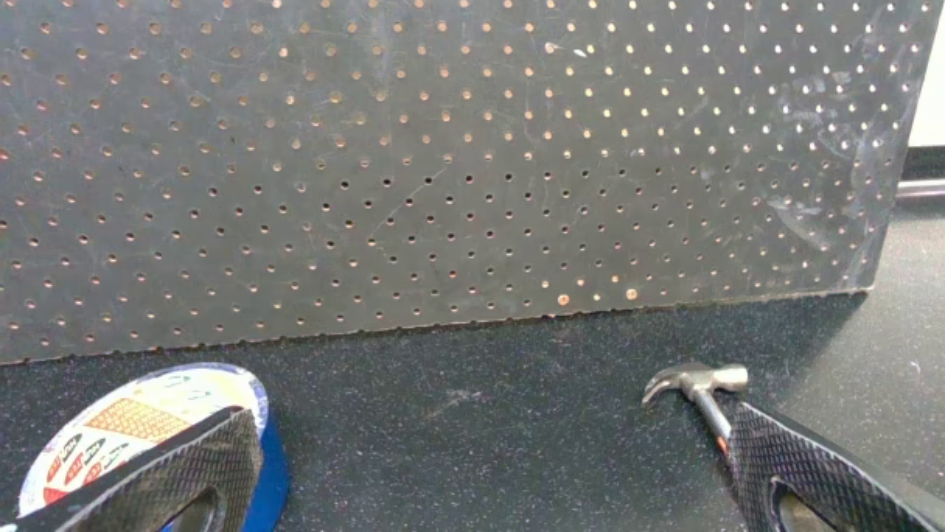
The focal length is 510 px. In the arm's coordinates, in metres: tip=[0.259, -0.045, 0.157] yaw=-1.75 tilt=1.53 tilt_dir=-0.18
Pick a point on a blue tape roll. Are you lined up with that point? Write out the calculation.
Blue tape roll: at (148, 423)
Where the gripper would land if lowered vertically: below the picture
Offset right in the picture ~ -0.161 m
Offset up in the picture ~ 0.089 m
Picture right, in the arm's axes = (cos(yaw), sin(yaw)) = (cos(-1.75), sin(-1.75)) = (-0.178, -0.984)
Picture up, in the arm's axes = (-sin(yaw), cos(yaw)) = (0.984, -0.178)
Move = offset right * picture right + offset up * picture up = -0.161 * (-0.178, -0.984) + 0.089 * (0.984, -0.178) = (0.116, 0.143) m
Goal = tip + move = (0.259, -0.045) + (0.116, 0.143) = (0.375, 0.098) m
Length of the move = sqrt(0.116**2 + 0.143**2) = 0.184 m
Lined up (within 0.02 m)? 0.184 >= 0.02, so no
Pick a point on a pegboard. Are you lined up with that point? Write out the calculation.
Pegboard: at (468, 157)
Where the gripper would land if lowered vertically: below the picture
Offset right in the picture ~ -0.021 m
Offset up in the picture ~ 0.233 m
Picture right, in the arm's axes = (cos(yaw), sin(yaw)) = (cos(-1.75), sin(-1.75)) = (-0.178, -0.984)
Picture up, in the arm's axes = (-sin(yaw), cos(yaw)) = (0.984, -0.178)
Move = offset right * picture right + offset up * picture up = -0.021 * (-0.178, -0.984) + 0.233 * (0.984, -0.178) = (0.233, -0.021) m
Goal = tip + move = (0.259, -0.045) + (0.233, -0.021) = (0.492, -0.066) m
Length of the move = sqrt(0.233**2 + (-0.021)**2) = 0.234 m
Lined up (within 0.02 m)? 0.234 >= 0.02, so no
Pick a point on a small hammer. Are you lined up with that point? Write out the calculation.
Small hammer: at (703, 392)
Where the gripper would land if lowered vertically: below the picture
Offset right in the picture ~ 0.119 m
Offset up in the picture ~ 0.144 m
Picture right, in the arm's axes = (cos(yaw), sin(yaw)) = (cos(-1.75), sin(-1.75)) = (-0.178, -0.984)
Picture up, in the arm's axes = (-sin(yaw), cos(yaw)) = (0.984, -0.178)
Move = offset right * picture right + offset up * picture up = 0.119 * (-0.178, -0.984) + 0.144 * (0.984, -0.178) = (0.121, -0.143) m
Goal = tip + move = (0.259, -0.045) + (0.121, -0.143) = (0.380, -0.188) m
Length of the move = sqrt(0.121**2 + (-0.143)**2) = 0.187 m
Lined up (within 0.02 m)? 0.187 >= 0.02, so no
